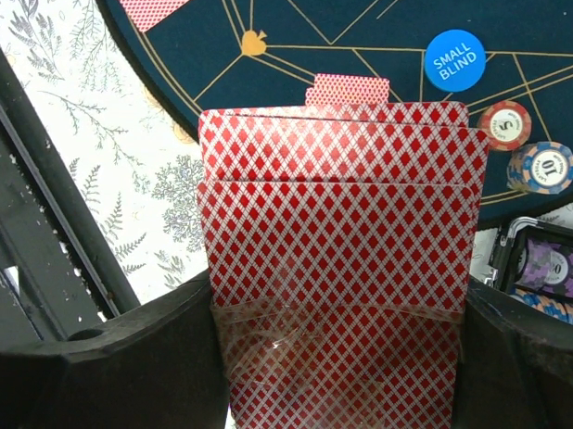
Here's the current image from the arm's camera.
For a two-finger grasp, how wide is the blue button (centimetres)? 5.0 centimetres wide.
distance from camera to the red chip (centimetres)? That's 32.4 centimetres.
